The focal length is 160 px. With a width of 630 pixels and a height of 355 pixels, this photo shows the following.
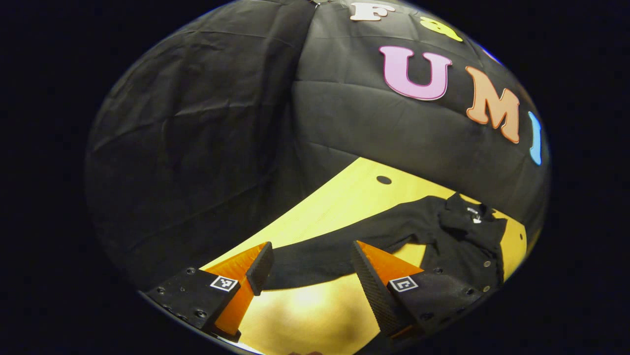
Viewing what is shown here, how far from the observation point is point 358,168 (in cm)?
53.3

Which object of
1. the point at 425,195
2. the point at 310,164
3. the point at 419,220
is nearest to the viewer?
the point at 419,220

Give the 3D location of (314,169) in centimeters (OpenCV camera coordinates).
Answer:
(-0.6, -6.0, 89.8)

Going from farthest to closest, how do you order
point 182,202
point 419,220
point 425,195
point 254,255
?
point 425,195 → point 182,202 → point 419,220 → point 254,255

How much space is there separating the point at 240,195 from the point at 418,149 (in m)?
0.77

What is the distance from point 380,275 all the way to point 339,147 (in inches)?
28.81

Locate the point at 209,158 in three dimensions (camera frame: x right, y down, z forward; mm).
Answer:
(-341, -77, 417)

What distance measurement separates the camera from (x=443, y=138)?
1.516ft

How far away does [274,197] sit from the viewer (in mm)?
785

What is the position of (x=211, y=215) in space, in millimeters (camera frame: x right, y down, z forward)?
(-378, 150, 468)

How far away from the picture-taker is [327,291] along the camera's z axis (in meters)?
0.17

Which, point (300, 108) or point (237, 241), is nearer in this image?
point (237, 241)

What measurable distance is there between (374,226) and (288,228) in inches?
6.64

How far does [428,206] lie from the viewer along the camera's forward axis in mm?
330

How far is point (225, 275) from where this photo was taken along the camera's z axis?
0.07 m

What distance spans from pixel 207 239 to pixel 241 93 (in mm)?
632

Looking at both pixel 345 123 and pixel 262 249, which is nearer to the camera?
pixel 262 249

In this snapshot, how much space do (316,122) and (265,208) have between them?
1.840 feet

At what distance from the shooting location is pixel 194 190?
1.280 ft

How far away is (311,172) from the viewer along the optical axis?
91.8 cm

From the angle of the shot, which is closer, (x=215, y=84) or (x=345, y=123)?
(x=215, y=84)

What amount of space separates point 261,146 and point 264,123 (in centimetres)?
11.2

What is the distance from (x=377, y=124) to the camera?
61.1 centimetres
